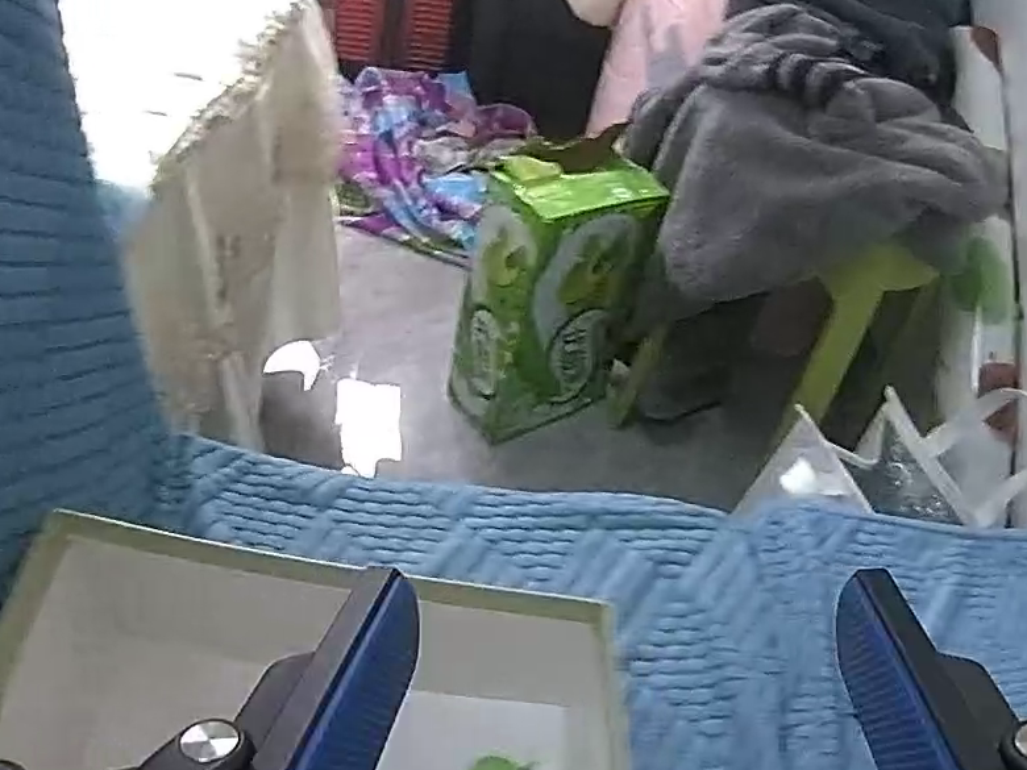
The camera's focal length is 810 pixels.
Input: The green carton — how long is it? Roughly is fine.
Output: ~40 centimetres.
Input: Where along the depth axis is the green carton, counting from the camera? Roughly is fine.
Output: ~86 centimetres.
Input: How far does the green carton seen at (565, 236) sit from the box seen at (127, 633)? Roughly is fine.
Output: ~62 centimetres.
